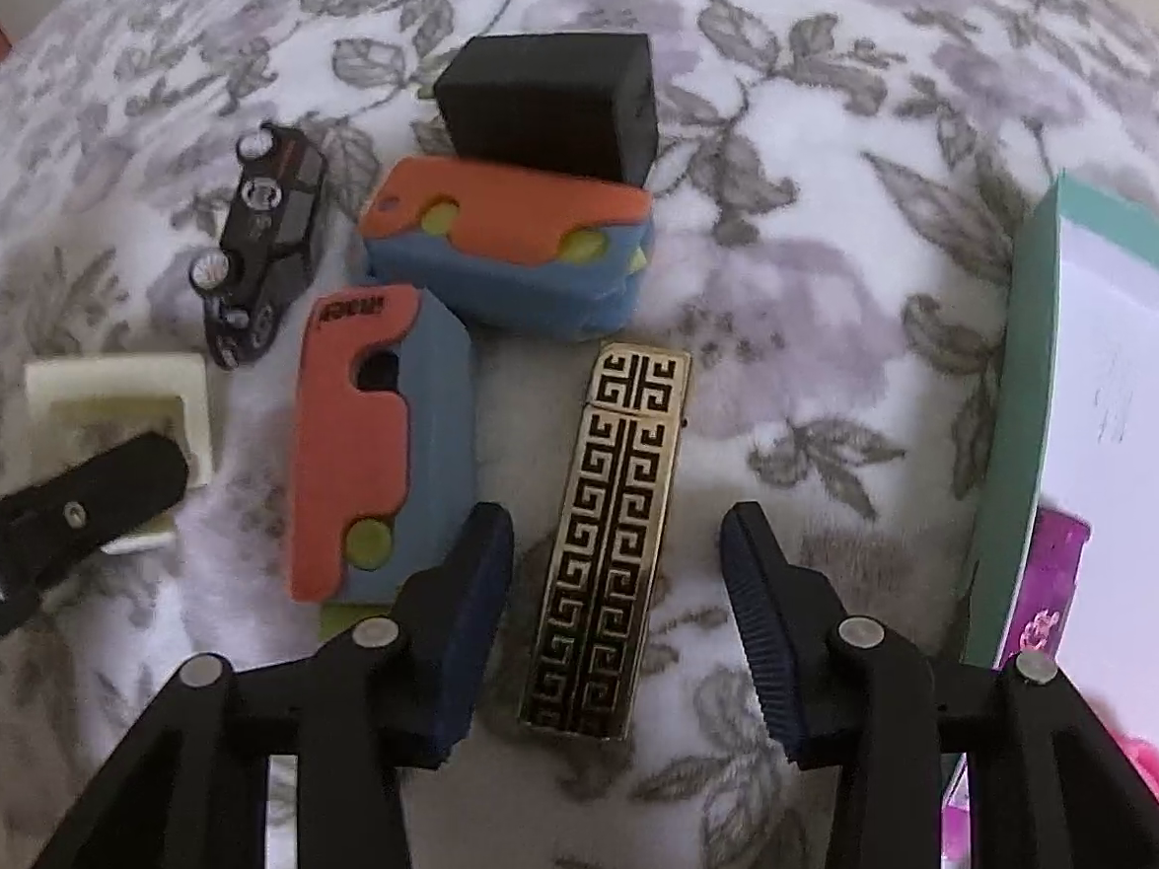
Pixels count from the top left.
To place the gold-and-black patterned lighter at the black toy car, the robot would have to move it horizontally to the left in the image.
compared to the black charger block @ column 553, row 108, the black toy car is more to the left in this shot.
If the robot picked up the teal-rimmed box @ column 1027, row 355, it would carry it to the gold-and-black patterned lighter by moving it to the left in the frame.
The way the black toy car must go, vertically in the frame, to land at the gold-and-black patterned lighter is down.
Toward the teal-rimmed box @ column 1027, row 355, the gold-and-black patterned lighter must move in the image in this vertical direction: up.
